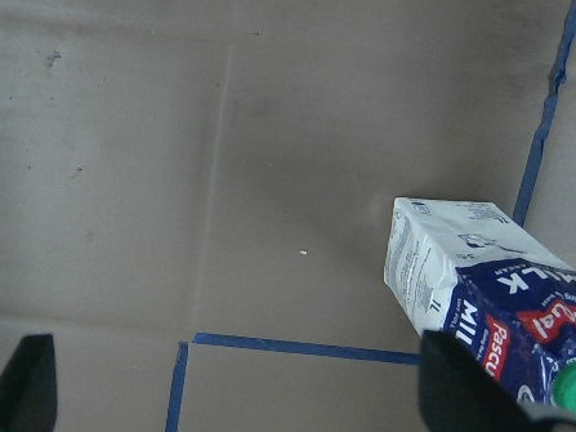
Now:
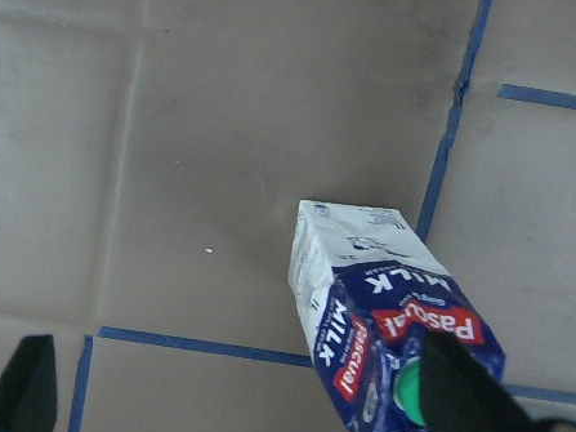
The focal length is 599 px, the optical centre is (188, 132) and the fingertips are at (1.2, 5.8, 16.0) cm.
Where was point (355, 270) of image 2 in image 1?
[482, 270]
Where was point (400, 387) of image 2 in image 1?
[558, 389]
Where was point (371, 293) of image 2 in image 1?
[508, 293]
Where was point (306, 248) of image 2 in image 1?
[412, 247]
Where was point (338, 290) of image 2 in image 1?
[466, 291]
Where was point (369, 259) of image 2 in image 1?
[491, 258]
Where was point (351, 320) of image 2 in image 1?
[484, 321]
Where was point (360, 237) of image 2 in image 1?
[469, 234]
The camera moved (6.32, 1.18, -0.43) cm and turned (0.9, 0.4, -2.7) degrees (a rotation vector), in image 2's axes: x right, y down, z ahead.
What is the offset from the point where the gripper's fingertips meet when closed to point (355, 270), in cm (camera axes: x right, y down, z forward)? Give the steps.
Same point in image 1: (482, 270)
Lens distortion: small
Without the rotation = (482, 270) rotated by (-0.9, -0.4, 2.7) degrees = (471, 293)
Disparity in x = 471 - 355 = 116 px
Pixels from centre = 471 - 188 = 283 px
Depth = (focal length * move right - pixels from centre * move ahead) / disparity = (599 * 6.32 - 283 * (-0.43)) / 116 = (3785.68 - (-121.69)) / 116 = 3907.37 / 116 = 33.7 cm
Right of the camera = (x - centre x) * depth / focal length = (355 - 188) * 33.7 / 599 = 9.4 cm
Down from the camera = (y - centre y) * depth / focal length = (270 - 132) * 33.7 / 599 = 7.8 cm
Offset = (right, down, depth) - fingertips = (9.4, 7.8, 33.7) - (1.2, 5.8, 16.0) = (8.2, 2.0, 17.7) cm
Is that point where the fingertips would close? no
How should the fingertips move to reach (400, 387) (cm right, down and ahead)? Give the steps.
Same point in image 1: (558, 389)
Lens distortion: small
Without the rotation = (558, 389) rotated by (-0.9, -0.4, 2.7) degrees = (542, 416)
Disparity in x = 542 - 400 = 142 px
Pixels from centre = 542 - 188 = 354 px
Depth = (focal length * move right - pixels from centre * move ahead) / disparity = (599 * 6.32 - 354 * (-0.43)) / 142 = (3785.68 - (-152.22)) / 142 = 3937.9 / 142 = 27.7 cm
Right of the camera = (x - centre x) * depth / focal length = (400 - 188) * 27.7 / 599 = 9.8 cm
Down from the camera = (y - centre y) * depth / focal length = (387 - 132) * 27.7 / 599 = 11.8 cm
Offset = (right, down, depth) - fingertips = (9.8, 11.8, 27.7) - (1.2, 5.8, 16.0) = (8.6, 6.0, 11.7) cm
Is that point where the fingertips would close? no
